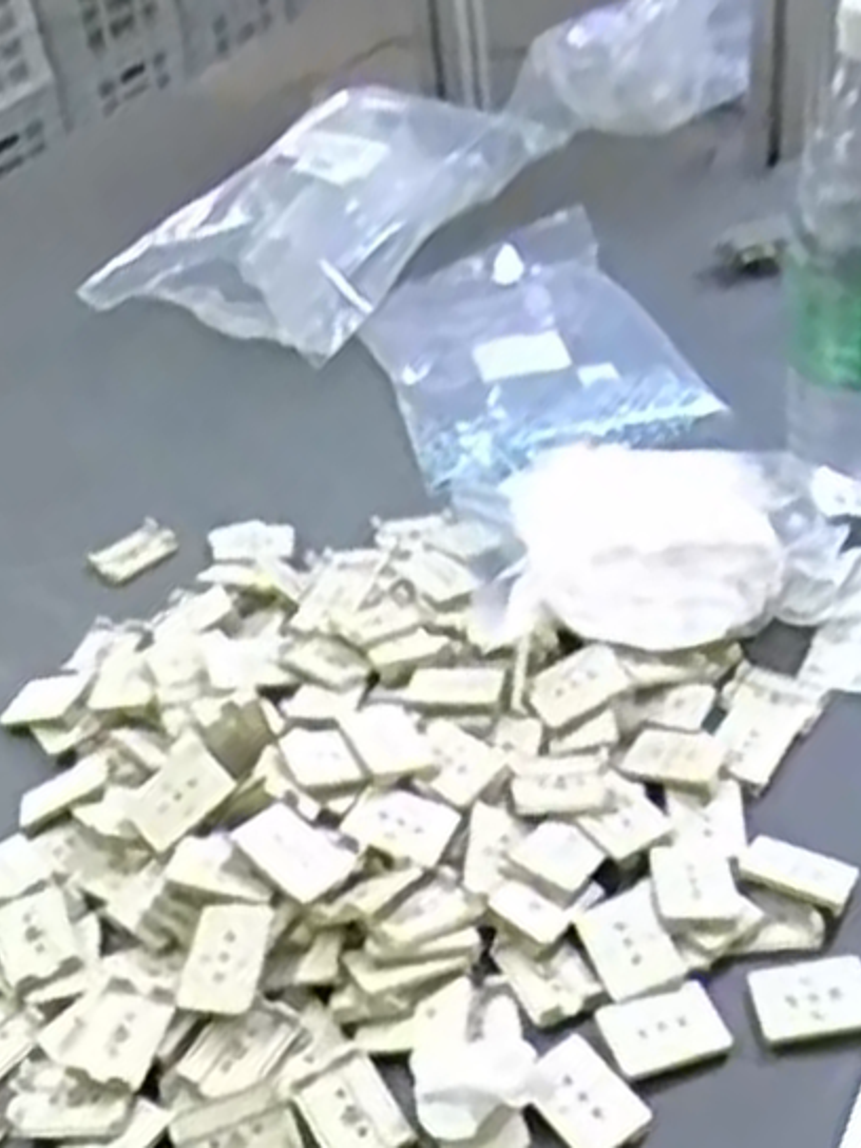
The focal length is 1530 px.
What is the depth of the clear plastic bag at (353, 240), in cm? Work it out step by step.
Edges: (79, 295), (570, 132)
Real size ~ 32.3 cm
Size in pixels = sqrt((570 - 79)**2 + (295 - 132)**2) = 517 px
Depth = focal length * real size / size in pixels = 1530 * 32.3 / 517 = 95.6 cm
